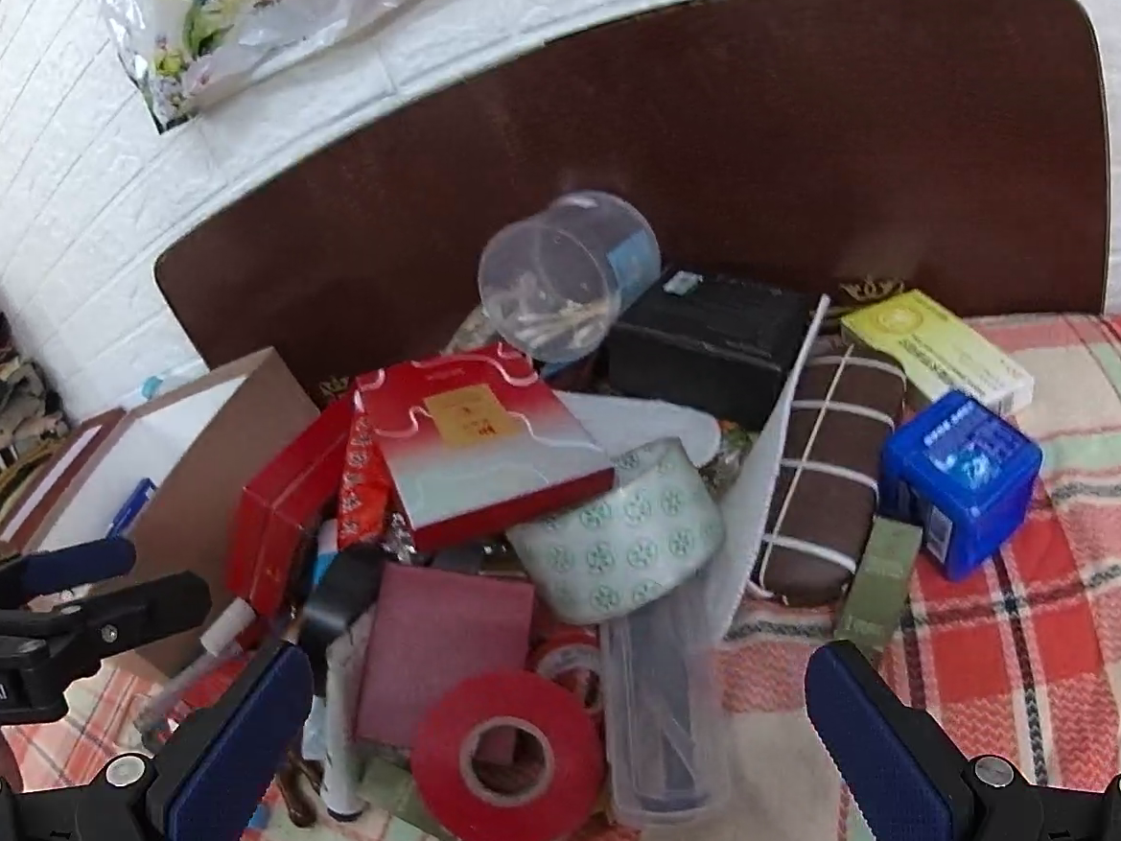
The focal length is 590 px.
> I'm wondering whether the patterned tape roll at (619, 550) is less wide than 4 inches.
Yes
> length the patterned tape roll at (619, 550) please
The object referred to as the patterned tape roll at (619, 550) is roughly 3.2 inches long.
> Quick one: depth of the patterned tape roll at (619, 550)?
In camera coordinates, the patterned tape roll at (619, 550) has a depth of 8.9 inches.
> Compare the plastic cup with the red tape roll at (486, 818): which one is closer to the camera?
Of the plastic cup and the red tape roll at (486, 818), the one in front from the camera's view is the red tape roll.
